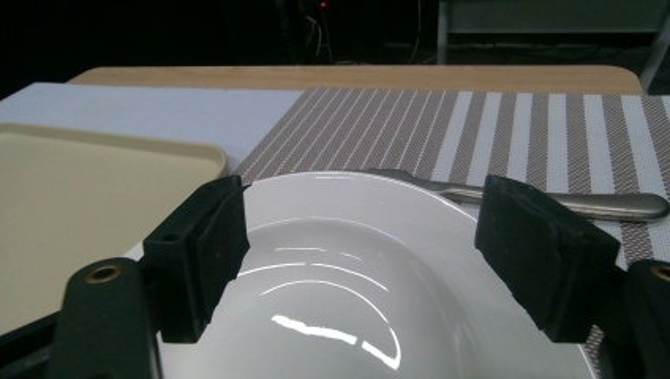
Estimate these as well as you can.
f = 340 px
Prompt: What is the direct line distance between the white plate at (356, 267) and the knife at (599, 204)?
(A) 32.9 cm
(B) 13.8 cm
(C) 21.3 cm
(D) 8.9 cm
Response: B

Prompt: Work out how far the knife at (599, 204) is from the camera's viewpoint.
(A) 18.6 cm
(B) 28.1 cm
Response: A

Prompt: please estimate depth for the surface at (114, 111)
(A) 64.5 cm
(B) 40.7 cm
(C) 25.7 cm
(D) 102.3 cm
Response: B

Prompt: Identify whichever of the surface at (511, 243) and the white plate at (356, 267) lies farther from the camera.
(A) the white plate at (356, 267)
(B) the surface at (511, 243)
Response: A

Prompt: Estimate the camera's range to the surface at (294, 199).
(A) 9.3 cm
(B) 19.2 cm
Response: B

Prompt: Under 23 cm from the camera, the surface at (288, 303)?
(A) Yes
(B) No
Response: A

